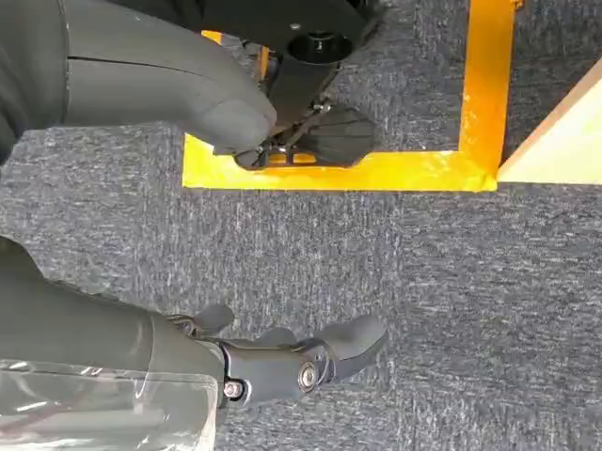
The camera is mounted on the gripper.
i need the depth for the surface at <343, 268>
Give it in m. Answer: approximately 0.648 m
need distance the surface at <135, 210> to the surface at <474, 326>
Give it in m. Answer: approximately 0.609 m
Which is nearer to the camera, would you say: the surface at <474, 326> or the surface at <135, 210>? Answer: the surface at <474, 326>
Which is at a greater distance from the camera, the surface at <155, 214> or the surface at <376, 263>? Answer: the surface at <155, 214>
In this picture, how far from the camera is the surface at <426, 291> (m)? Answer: approximately 0.616 m
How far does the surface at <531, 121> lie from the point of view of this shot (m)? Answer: approximately 0.591 m
